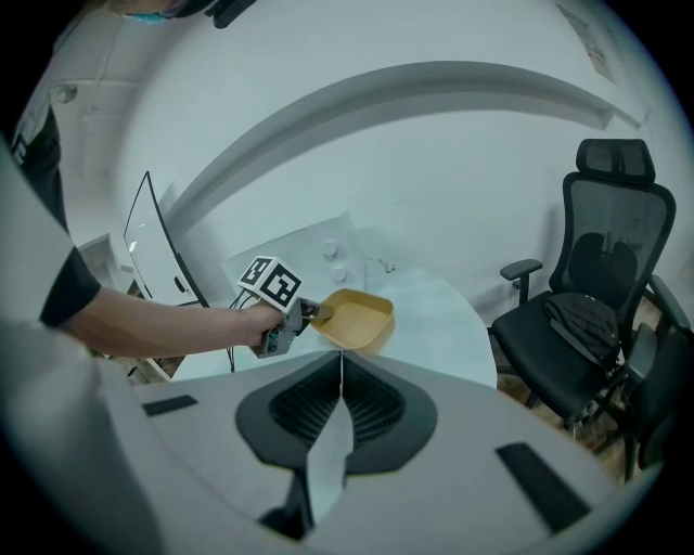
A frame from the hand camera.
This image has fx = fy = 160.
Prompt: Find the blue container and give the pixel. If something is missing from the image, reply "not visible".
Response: not visible

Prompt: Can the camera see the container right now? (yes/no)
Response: yes

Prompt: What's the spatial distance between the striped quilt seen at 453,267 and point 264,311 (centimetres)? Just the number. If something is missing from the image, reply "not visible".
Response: not visible

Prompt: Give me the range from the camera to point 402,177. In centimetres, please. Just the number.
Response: 62

